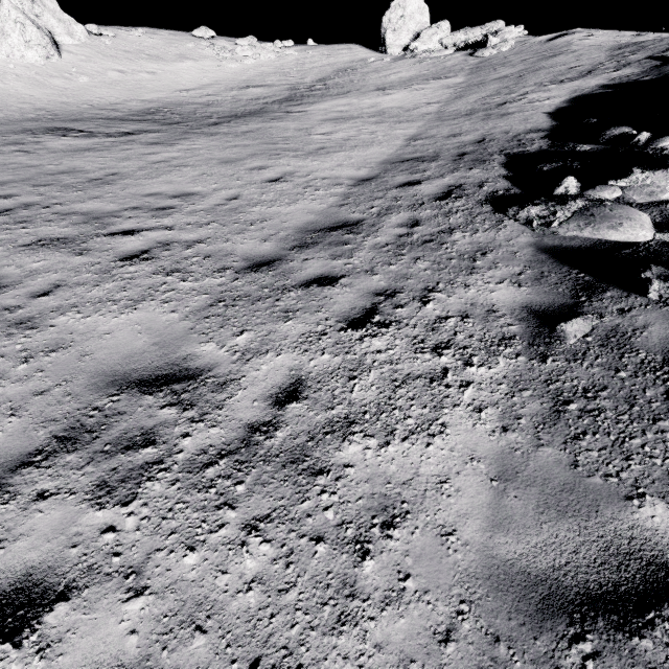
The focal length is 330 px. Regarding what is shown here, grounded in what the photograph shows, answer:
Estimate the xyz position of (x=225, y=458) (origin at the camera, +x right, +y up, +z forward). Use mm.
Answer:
(-945, -1071, 2893)

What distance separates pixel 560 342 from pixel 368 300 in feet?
7.21

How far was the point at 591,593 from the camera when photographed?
2.13 metres

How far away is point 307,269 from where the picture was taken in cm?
512

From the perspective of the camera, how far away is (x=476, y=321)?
3992 mm

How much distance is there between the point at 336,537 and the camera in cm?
243

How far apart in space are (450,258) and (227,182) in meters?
6.01

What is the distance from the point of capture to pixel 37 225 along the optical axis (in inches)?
256

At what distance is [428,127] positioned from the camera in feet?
36.8

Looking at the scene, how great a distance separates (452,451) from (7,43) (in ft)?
93.7

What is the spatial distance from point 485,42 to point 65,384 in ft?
78.3

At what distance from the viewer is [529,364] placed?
349 centimetres

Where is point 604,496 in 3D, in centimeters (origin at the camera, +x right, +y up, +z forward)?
(199, -119, 246)

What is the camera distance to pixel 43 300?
4637 mm

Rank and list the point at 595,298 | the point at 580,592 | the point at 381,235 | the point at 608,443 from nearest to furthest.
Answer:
the point at 580,592 < the point at 608,443 < the point at 595,298 < the point at 381,235

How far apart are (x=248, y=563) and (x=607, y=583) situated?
235 cm

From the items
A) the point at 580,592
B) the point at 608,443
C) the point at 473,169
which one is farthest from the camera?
the point at 473,169

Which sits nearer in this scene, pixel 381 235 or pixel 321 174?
pixel 381 235

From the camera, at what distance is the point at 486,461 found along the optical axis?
2.81 meters

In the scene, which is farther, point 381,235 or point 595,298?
point 381,235

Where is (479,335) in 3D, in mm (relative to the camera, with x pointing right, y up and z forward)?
(1659, -6, 3834)

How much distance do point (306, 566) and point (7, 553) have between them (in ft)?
6.90
